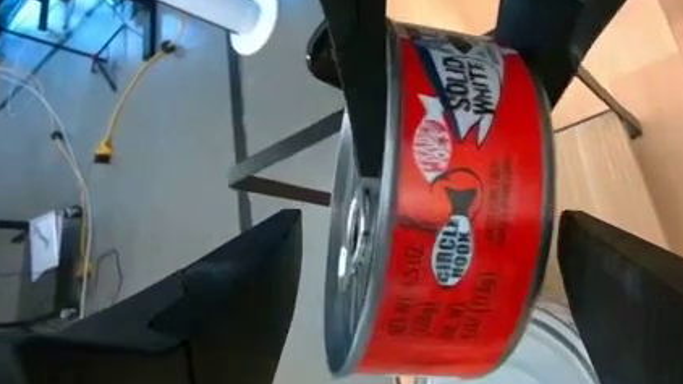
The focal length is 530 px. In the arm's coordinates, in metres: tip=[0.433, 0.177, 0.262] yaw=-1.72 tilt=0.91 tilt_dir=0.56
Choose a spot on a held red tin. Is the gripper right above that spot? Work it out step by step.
Held red tin: pixel (441, 222)
Spot straight below the gripper: (436, 228)
Offset right in the picture ~ 0.007 m
Offset up in the picture ~ -0.001 m
Picture right, in the arm's axes = (cos(yaw), sin(yaw)) = (cos(-1.72), sin(-1.72)) = (-0.149, -0.989)
Picture up, in the arm's axes = (-sin(yaw), cos(yaw)) = (0.989, -0.149)
Move = offset right * picture right + offset up * picture up = 0.007 * (-0.149, -0.989) + (-0.001) * (0.989, -0.149) = (-0.002, -0.007) m
Target = tip + move = (0.433, 0.177) + (-0.002, -0.007) = (0.431, 0.170) m
Length of the move = sqrt((-0.002)**2 + (-0.007)**2) = 0.007 m
Lined up (within 0.02 m)? 0.007 < 0.02, so yes
